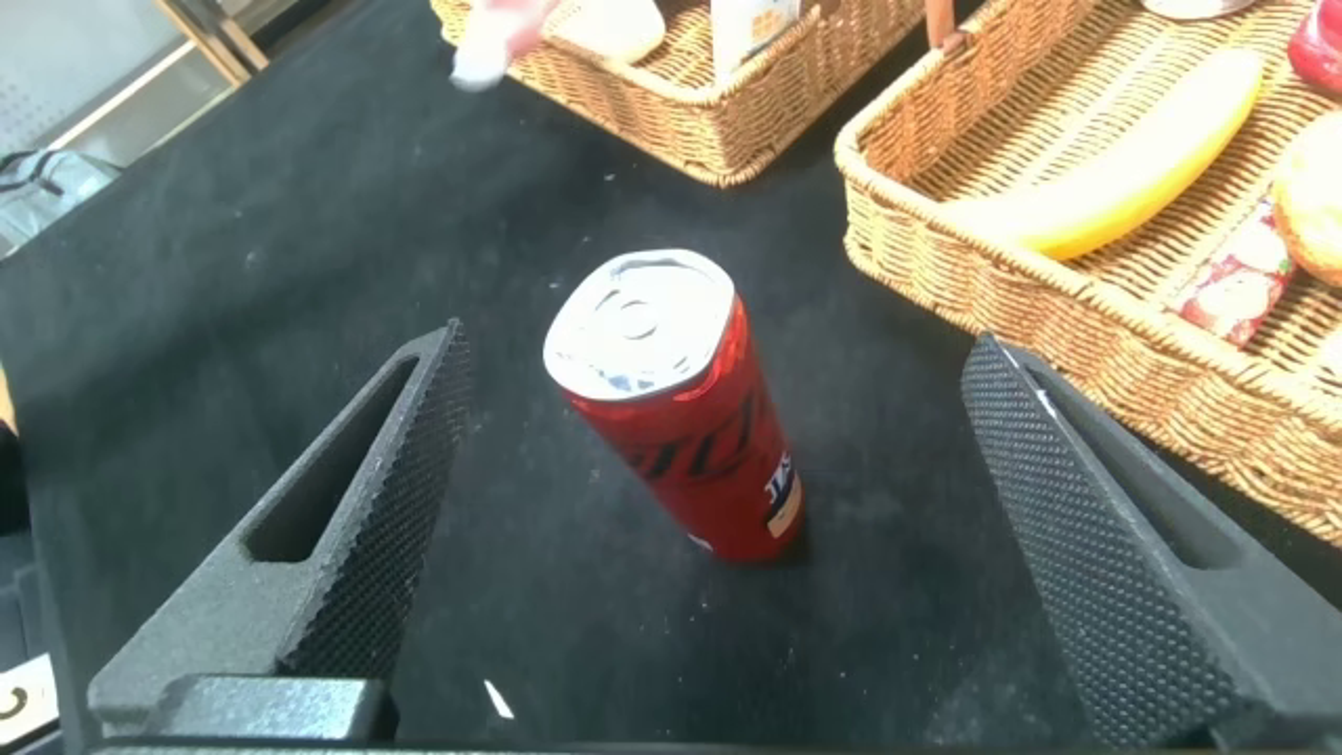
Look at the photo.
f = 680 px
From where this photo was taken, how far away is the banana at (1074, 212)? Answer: 29.8 centimetres or so.
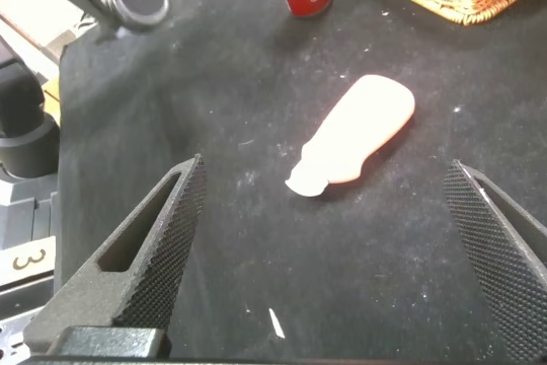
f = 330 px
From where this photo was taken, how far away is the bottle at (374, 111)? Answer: 26.0 centimetres or so.
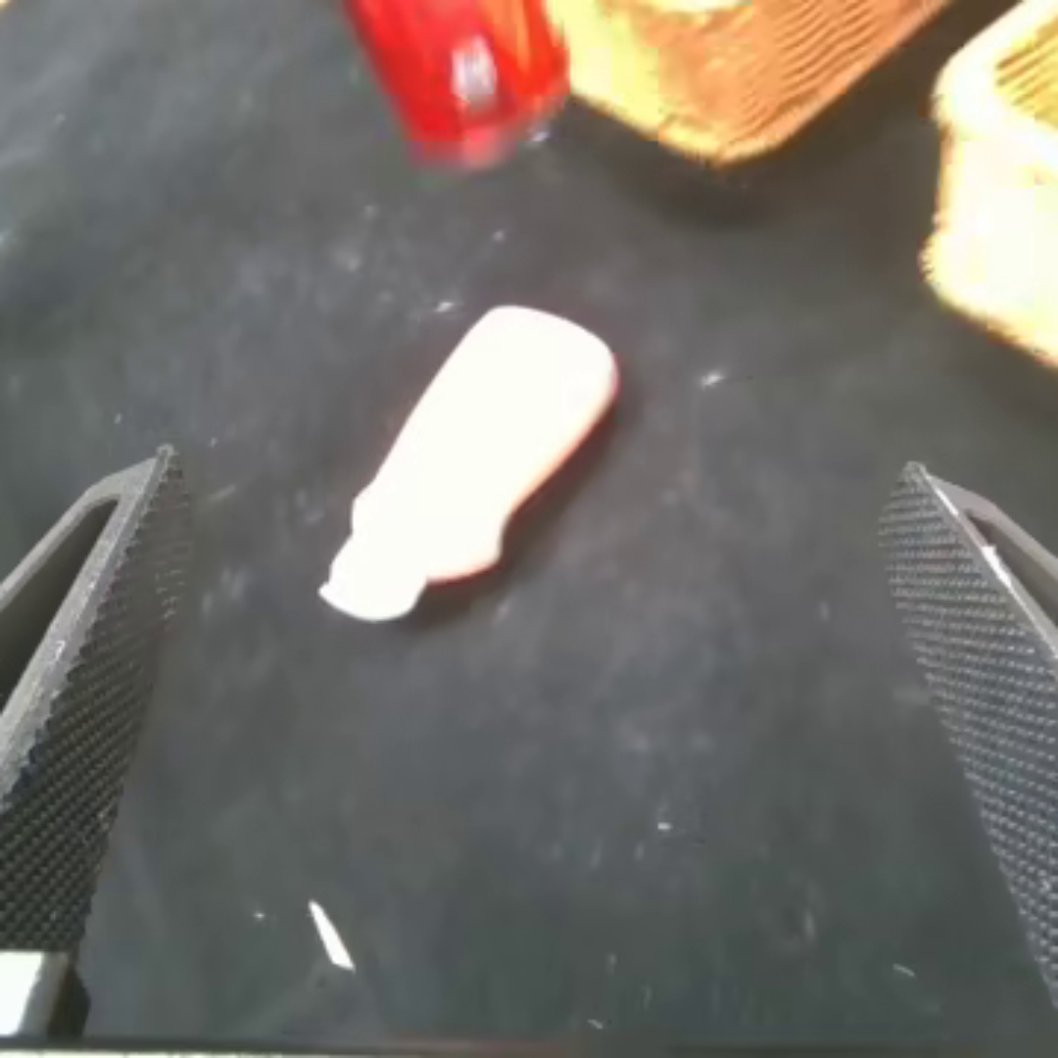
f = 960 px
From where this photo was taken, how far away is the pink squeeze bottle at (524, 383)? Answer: 31.6 centimetres or so.
